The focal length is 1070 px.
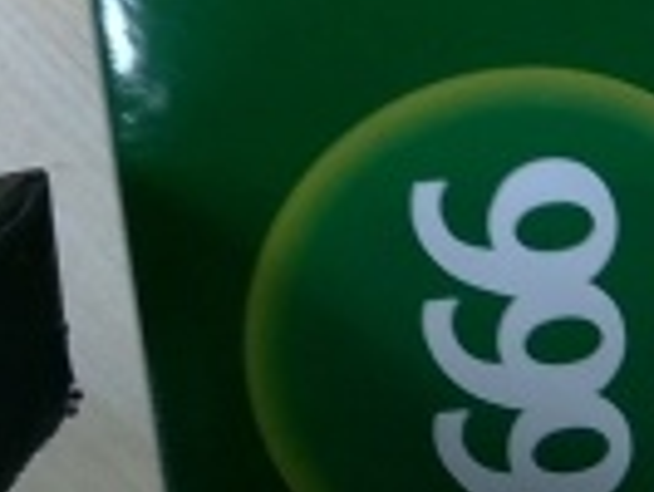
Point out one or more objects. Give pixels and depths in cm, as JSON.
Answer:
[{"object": "green box", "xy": [508, 297], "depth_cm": 10.3}]

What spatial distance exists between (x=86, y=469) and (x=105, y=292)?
1.24 inches

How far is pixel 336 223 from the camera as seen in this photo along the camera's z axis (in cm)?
10.1

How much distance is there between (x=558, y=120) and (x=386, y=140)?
1.6cm

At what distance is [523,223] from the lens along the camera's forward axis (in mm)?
101

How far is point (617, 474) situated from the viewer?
0.107 m

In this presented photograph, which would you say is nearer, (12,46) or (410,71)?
(410,71)

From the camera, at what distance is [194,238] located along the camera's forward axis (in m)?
0.102

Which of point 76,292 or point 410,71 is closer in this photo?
point 410,71

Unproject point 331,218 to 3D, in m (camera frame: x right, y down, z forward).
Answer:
(0.001, -0.003, 0.101)

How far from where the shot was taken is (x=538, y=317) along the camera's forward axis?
10.3 cm

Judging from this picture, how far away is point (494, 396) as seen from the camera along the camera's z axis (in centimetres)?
10.5

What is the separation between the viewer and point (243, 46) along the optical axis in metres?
0.097

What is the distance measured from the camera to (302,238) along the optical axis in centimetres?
10.1

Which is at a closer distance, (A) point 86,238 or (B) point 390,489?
(B) point 390,489

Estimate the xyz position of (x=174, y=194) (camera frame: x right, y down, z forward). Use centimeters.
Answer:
(-1.4, -0.5, 10.0)

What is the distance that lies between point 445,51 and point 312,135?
0.014 metres
